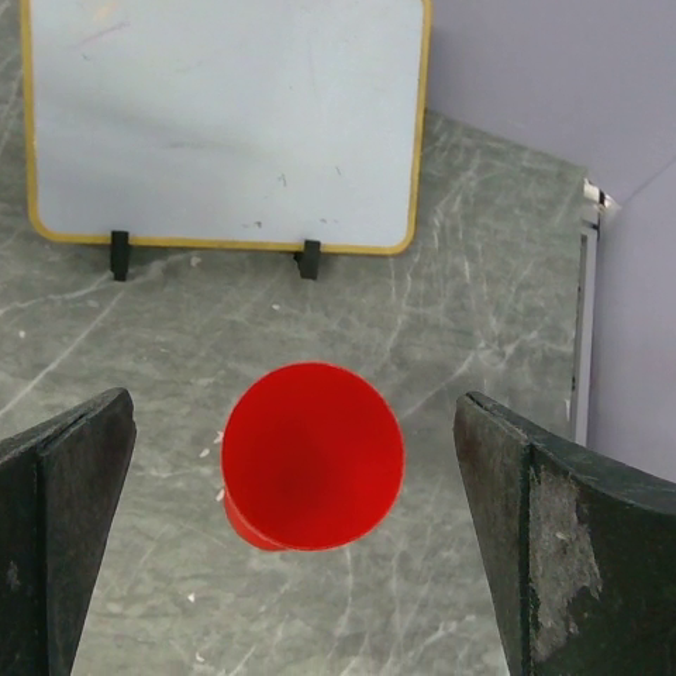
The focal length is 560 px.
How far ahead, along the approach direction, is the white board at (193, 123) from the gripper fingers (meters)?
0.303
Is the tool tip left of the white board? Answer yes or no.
no
